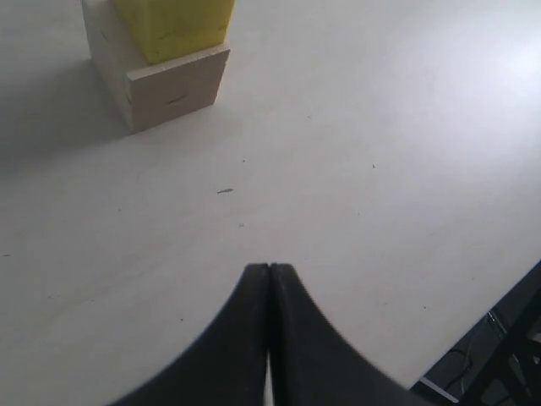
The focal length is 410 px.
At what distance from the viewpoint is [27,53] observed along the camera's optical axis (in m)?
0.353

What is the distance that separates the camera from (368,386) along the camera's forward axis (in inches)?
2.49

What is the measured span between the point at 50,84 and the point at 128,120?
0.073 meters

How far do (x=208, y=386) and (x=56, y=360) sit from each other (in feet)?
0.900

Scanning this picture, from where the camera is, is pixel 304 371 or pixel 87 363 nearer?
pixel 304 371

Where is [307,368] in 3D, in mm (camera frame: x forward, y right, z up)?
(68, 6, -30)

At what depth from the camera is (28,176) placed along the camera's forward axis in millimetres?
320

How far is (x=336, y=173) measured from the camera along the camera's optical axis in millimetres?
396

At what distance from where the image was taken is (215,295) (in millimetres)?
327

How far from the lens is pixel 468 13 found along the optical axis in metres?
0.533

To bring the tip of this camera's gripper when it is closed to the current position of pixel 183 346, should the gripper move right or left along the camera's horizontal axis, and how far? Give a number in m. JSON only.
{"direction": "left", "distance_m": 0.064}

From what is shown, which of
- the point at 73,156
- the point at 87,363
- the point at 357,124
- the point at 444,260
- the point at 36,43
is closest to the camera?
the point at 87,363

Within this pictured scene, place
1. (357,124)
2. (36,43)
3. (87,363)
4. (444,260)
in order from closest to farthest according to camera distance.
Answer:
1. (87,363)
2. (36,43)
3. (444,260)
4. (357,124)

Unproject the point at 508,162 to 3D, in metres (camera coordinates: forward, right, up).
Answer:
(0.463, 0.264, 0.024)

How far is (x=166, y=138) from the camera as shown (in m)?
0.361

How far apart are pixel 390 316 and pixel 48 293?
271 millimetres

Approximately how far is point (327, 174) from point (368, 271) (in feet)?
0.313

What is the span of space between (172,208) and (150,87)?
98 millimetres

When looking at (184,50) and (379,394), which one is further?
(184,50)

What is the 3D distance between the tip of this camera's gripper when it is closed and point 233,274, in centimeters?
22.3

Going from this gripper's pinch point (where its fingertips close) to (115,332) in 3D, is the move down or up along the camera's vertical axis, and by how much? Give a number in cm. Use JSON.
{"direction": "down", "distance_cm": 7.4}

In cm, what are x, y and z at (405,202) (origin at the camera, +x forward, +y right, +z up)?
(40.7, 13.3, -1.8)

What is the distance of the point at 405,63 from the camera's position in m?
0.473

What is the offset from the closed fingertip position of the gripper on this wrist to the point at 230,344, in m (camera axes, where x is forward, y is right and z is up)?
(-0.044, -0.009, 0.003)

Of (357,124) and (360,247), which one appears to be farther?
(357,124)

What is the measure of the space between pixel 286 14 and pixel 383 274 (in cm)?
28.5

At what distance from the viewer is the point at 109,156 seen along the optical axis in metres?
0.342
